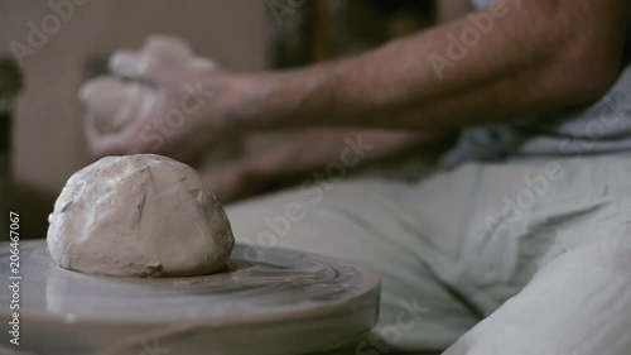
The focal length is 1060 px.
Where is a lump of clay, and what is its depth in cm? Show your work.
Location: (139, 220)
Endpoints: (51, 215), (229, 225)
Apparent size = √((229 - 51)² + (225 - 215)²) = 178 px
Actual size ≈ 13.5 cm
Distance = focal length × actual size / apparent size = 1060 × 13.5 / 178 = 80.4 cm
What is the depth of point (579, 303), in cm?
79.6
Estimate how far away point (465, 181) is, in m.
1.04
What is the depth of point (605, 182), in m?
0.91
